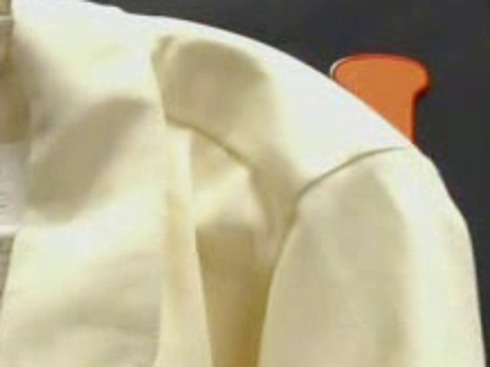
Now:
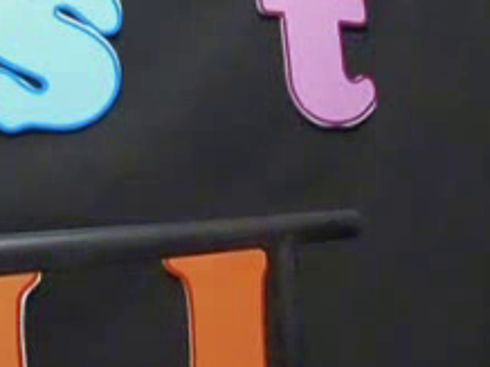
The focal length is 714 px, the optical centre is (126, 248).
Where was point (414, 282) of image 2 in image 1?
out of view
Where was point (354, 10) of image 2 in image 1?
out of view
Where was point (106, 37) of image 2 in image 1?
out of view
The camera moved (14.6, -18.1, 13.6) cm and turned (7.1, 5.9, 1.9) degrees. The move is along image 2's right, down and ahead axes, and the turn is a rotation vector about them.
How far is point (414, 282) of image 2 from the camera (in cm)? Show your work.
Same point in image 1: out of view, so can't triangulate
Depth: about 103.0 cm
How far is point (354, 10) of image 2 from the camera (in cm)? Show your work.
Same point in image 1: out of view, so can't triangulate
Depth: about 104.3 cm
